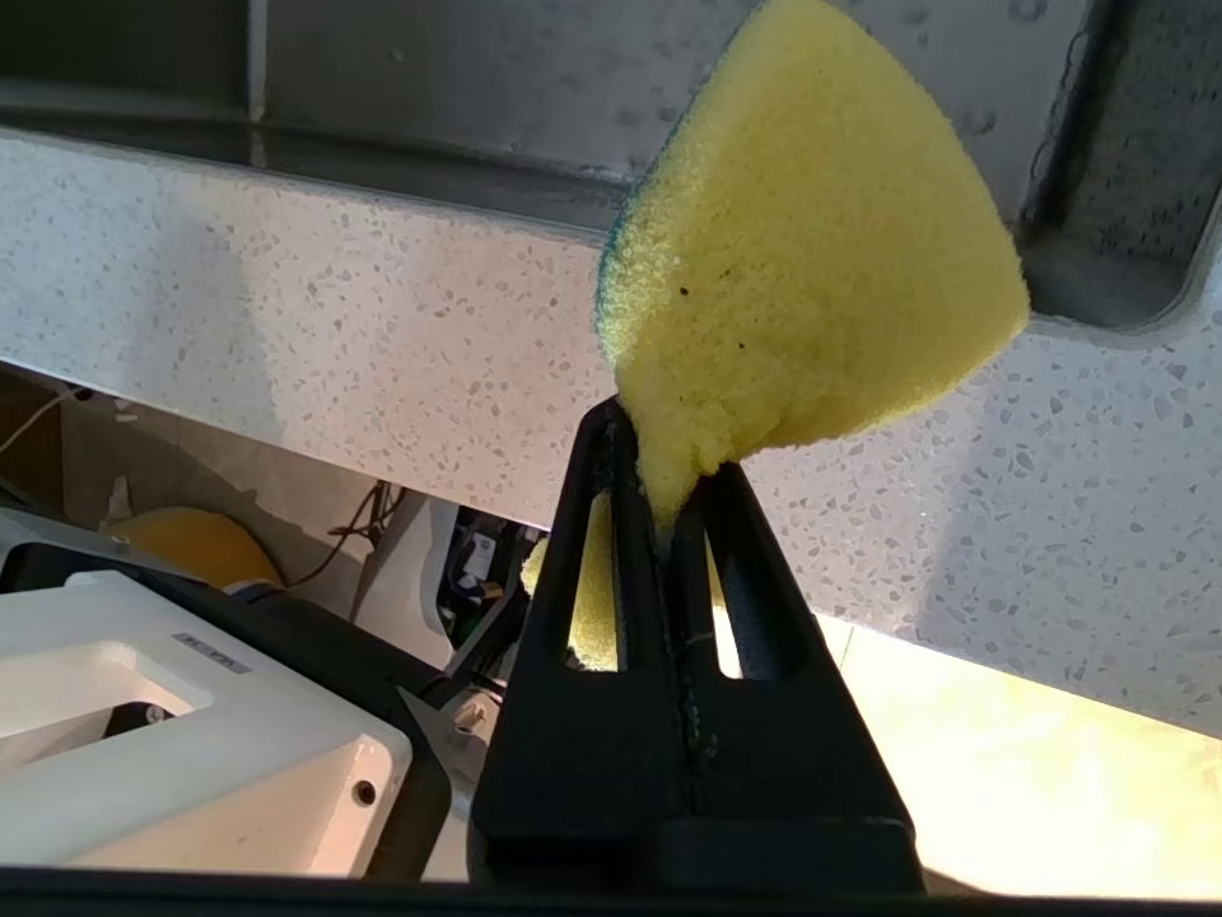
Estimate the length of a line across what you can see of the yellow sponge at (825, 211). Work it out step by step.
Real size ≈ 5.7 cm
Edges: (597, 322), (960, 146)
Apparent size = √((960 - 597)² + (322 - 146)²) = 403 px
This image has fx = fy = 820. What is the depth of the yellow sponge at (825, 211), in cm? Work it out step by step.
Distance from the camera = focal length × real size / apparent size = 820 × 5.7 / 403 = 11.6 cm
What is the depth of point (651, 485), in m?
0.11
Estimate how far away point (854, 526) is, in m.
0.26
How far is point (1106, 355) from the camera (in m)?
0.22
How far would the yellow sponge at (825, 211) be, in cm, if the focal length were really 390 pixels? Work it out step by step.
Distance from the camera = focal length × real size / apparent size = 390 × 5.7 / 403 = 5.5 cm
